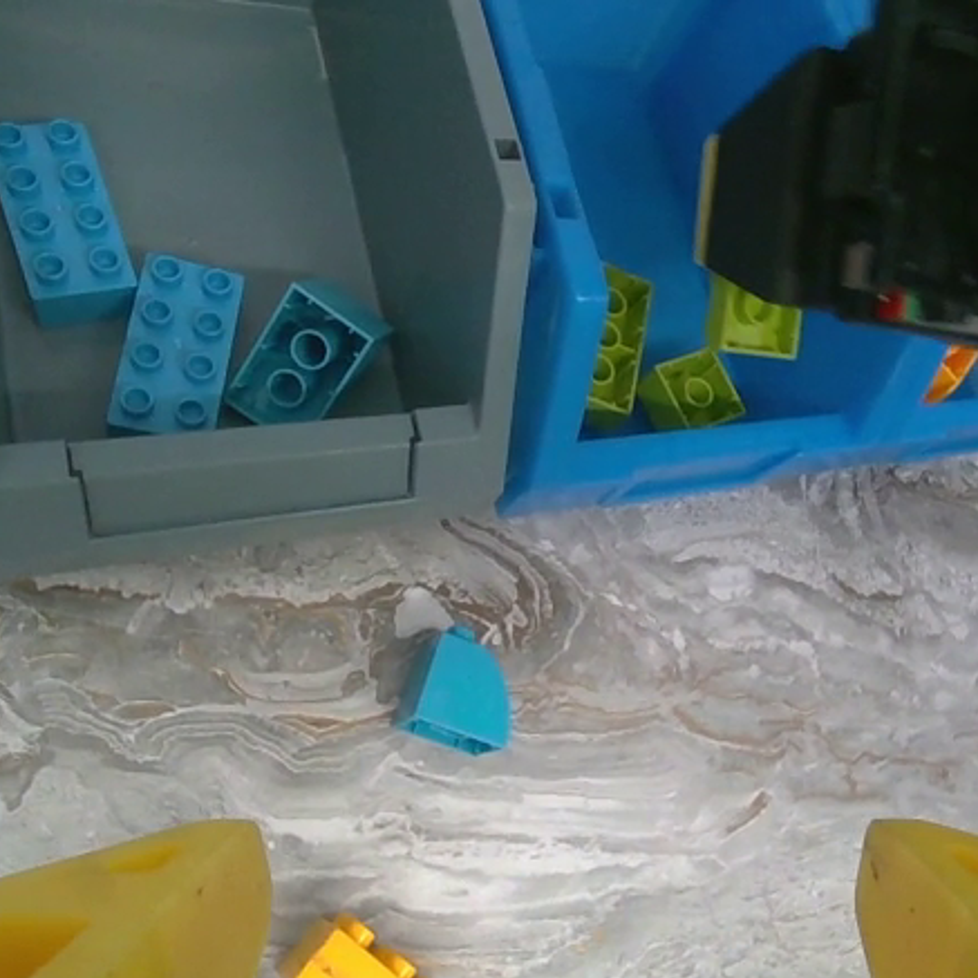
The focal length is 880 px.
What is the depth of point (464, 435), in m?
0.268
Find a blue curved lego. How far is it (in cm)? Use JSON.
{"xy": [457, 694], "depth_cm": 27.6}
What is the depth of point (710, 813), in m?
0.333
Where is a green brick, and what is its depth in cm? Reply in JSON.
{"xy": [685, 392], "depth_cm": 35.3}
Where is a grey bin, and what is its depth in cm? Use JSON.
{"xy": [287, 139], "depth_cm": 34.4}
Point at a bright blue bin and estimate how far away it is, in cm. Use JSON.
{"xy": [621, 83], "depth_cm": 42.1}
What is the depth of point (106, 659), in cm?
26.9
